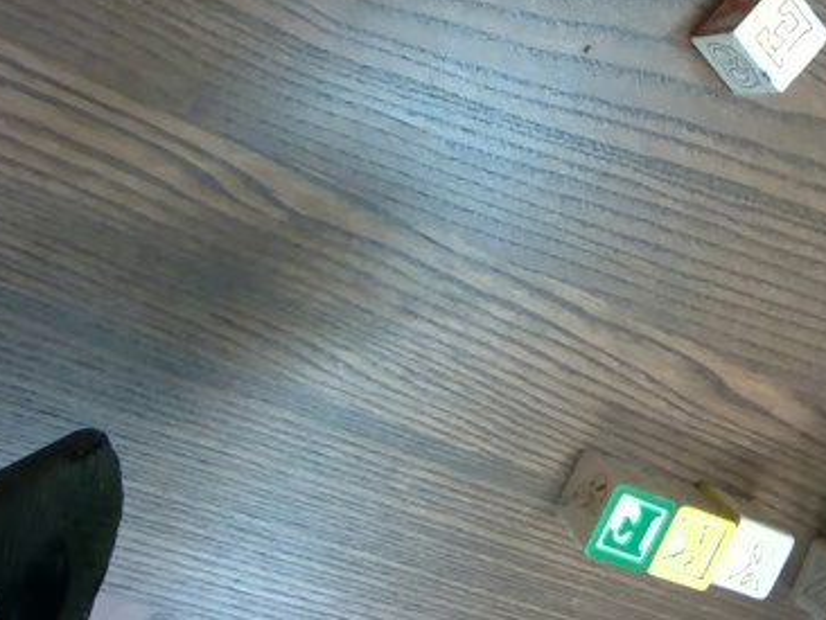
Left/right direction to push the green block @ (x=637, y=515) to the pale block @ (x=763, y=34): right.
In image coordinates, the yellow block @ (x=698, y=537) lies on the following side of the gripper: right.
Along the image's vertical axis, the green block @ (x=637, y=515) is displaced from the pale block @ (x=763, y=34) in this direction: down.
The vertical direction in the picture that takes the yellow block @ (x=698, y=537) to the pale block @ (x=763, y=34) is up.
